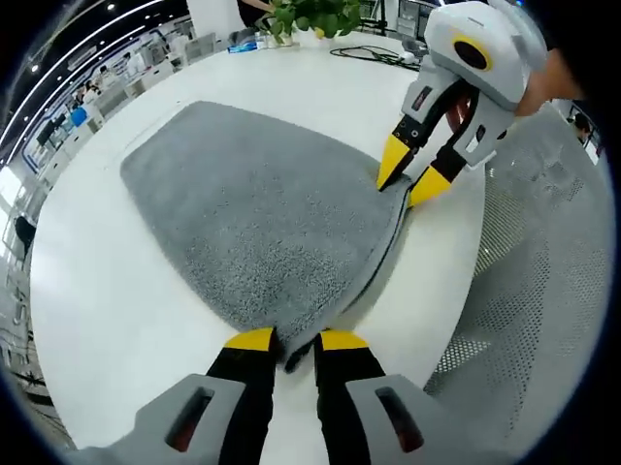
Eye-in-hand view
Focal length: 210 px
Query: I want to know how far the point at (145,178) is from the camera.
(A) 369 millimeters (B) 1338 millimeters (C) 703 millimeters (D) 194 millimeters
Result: (D) 194 millimeters
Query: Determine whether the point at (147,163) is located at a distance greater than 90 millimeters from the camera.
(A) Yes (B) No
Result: (A) Yes
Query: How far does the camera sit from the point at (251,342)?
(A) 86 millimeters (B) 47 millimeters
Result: (A) 86 millimeters
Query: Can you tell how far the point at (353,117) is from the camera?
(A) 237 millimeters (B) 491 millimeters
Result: (A) 237 millimeters
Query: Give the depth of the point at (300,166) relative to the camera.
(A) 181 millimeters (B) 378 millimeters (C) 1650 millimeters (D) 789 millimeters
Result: (A) 181 millimeters
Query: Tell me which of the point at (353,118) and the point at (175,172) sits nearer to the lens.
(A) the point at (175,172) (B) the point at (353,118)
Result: (A) the point at (175,172)
